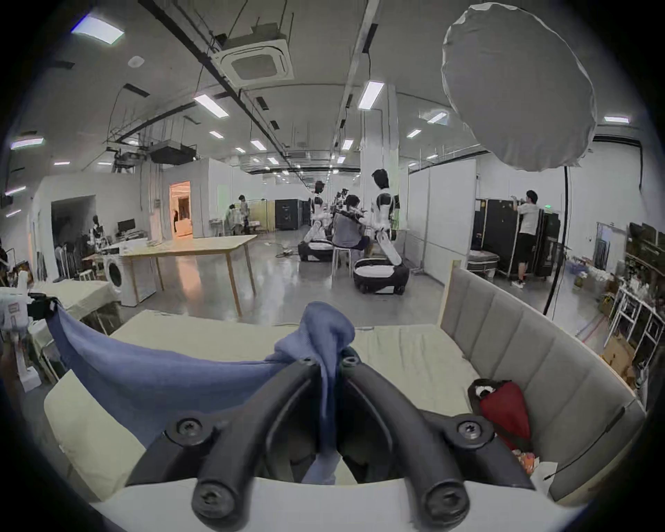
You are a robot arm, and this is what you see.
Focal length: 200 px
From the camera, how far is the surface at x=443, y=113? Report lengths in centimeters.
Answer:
Approximately 474.4 centimeters.
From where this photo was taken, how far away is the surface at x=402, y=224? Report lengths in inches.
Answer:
148.3 inches, roughly.
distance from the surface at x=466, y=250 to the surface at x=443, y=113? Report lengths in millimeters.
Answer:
Best guess: 6193 millimeters.
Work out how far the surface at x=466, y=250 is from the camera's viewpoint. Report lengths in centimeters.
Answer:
Estimated at 205.9 centimeters.
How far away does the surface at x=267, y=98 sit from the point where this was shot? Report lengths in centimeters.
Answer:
About 450.8 centimeters from the camera.
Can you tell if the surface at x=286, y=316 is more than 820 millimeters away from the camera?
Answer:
Yep
